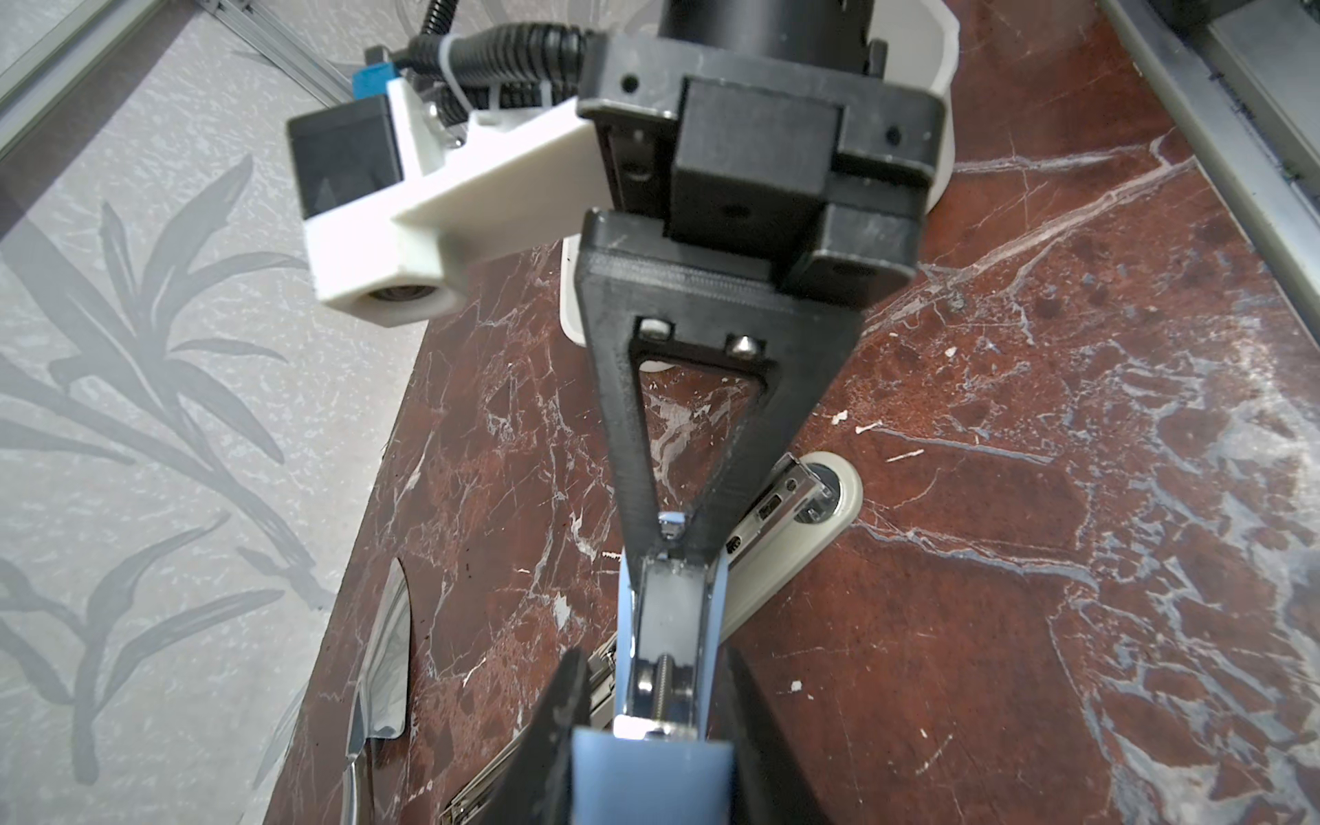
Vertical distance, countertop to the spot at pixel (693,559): 5 inches
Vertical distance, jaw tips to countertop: 5 inches
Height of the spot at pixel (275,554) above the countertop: 2 inches
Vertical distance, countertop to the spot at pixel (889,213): 6 inches
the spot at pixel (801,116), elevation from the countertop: 7 inches
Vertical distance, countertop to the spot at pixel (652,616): 5 inches
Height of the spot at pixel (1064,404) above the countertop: 0 inches
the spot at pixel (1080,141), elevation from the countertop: 0 inches
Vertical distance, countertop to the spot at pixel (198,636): 4 inches
